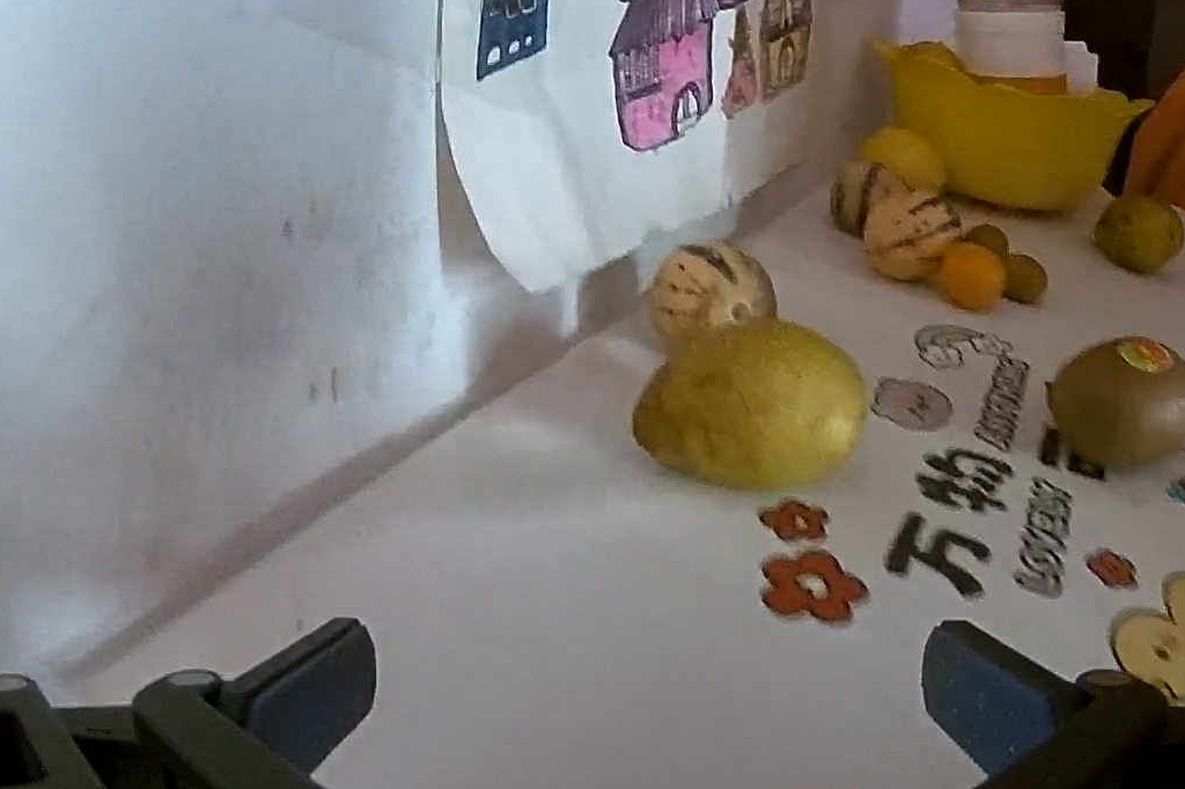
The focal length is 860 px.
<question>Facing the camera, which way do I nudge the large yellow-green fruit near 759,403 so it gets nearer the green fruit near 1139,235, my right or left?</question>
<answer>left</answer>
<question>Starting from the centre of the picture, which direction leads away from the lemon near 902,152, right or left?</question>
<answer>left</answer>
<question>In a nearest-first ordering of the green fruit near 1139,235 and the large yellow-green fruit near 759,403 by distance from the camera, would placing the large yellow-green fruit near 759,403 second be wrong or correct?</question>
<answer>wrong</answer>
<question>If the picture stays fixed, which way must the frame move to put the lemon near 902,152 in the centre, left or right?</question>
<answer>right</answer>
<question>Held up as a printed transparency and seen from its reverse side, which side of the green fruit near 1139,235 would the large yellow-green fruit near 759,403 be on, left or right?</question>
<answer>right</answer>
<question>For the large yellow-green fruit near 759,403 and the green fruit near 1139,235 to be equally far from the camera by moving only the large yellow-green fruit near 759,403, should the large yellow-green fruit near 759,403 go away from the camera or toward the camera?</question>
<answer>away from the camera</answer>
